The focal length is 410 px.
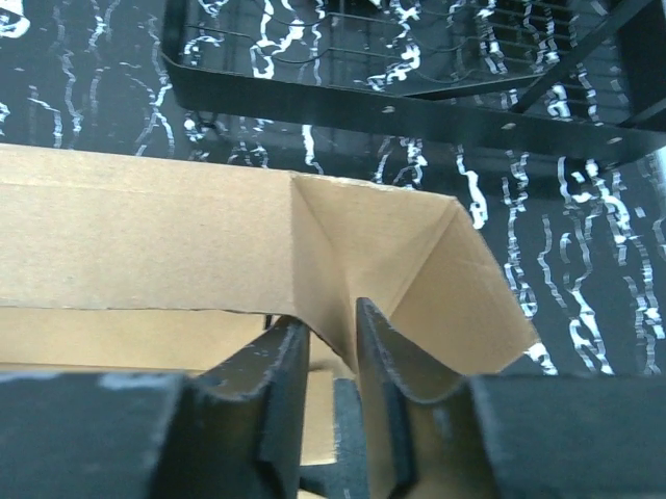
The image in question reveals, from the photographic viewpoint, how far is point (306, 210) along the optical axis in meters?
0.165

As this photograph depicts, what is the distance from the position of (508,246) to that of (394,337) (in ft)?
0.902

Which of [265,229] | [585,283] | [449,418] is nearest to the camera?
[449,418]

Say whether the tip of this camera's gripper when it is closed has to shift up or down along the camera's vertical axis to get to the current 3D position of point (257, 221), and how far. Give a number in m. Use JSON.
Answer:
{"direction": "up", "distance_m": 0.031}

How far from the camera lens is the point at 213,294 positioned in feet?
0.401

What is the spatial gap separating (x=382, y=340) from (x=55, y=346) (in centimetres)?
22.2

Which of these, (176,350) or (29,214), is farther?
(176,350)

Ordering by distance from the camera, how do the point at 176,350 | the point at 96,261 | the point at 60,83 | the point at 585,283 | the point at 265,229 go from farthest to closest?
the point at 585,283, the point at 60,83, the point at 176,350, the point at 265,229, the point at 96,261

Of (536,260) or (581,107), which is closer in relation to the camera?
(536,260)

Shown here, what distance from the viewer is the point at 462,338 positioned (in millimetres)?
171

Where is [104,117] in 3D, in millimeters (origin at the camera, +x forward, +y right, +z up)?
(303, -175, 102)

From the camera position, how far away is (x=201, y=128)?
1.037ft

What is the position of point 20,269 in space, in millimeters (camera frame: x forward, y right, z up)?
(115, -90, -5)

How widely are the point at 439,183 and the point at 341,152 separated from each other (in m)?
0.087

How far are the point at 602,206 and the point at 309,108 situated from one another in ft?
0.930

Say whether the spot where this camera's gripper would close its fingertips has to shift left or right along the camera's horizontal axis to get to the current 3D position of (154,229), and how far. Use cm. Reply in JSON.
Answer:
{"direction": "left", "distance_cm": 5.7}

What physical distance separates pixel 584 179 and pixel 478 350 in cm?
29.6

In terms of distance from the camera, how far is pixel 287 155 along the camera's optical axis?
12.79 inches

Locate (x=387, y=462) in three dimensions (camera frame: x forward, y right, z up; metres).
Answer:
(0.064, 0.008, -0.033)

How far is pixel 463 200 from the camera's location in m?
0.346

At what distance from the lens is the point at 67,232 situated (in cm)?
12.4

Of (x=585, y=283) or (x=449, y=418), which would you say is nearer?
(x=449, y=418)

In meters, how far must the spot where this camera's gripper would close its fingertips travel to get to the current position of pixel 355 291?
0.056

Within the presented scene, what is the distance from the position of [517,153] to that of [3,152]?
36.7 cm

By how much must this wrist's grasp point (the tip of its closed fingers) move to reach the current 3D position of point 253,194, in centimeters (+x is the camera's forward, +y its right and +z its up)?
(0.0, -2.9, 4.1)

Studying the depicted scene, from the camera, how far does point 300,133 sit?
33.2 cm

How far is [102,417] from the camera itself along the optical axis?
0.104ft
